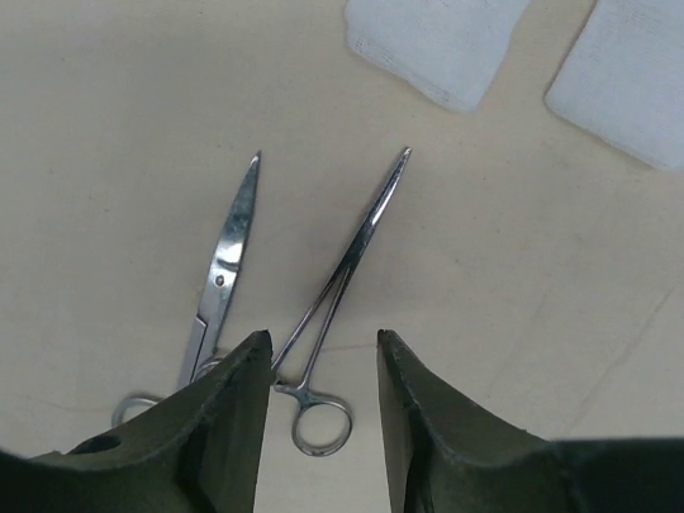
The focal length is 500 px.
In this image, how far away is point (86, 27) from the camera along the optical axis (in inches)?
6.00

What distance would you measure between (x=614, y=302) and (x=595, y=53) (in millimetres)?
84

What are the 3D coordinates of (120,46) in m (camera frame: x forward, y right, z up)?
(0.154, -0.069, 0.065)

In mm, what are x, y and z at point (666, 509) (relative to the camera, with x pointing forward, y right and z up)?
(31, 21, -16)

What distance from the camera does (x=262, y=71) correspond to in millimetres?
153

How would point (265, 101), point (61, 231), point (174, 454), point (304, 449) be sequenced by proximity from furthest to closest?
point (304, 449), point (61, 231), point (265, 101), point (174, 454)

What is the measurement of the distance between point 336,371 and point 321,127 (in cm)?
9.1

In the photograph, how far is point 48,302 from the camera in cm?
18.7

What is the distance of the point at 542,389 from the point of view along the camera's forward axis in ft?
0.607

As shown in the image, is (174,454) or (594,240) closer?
(174,454)

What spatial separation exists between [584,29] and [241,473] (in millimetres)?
149

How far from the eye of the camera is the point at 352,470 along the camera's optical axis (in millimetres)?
205

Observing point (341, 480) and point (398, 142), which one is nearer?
point (398, 142)

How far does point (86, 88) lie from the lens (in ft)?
0.521

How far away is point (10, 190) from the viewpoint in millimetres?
173

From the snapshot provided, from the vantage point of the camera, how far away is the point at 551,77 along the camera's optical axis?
148 mm

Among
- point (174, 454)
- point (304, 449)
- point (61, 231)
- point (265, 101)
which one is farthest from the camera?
point (304, 449)

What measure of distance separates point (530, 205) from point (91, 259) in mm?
155

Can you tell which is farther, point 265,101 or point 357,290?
point 357,290

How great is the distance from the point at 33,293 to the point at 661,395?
0.787 ft

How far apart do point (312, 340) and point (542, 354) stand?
0.280ft

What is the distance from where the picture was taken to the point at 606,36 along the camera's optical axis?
141 millimetres

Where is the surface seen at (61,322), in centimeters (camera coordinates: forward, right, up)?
(19.0, -10.7, -2.5)
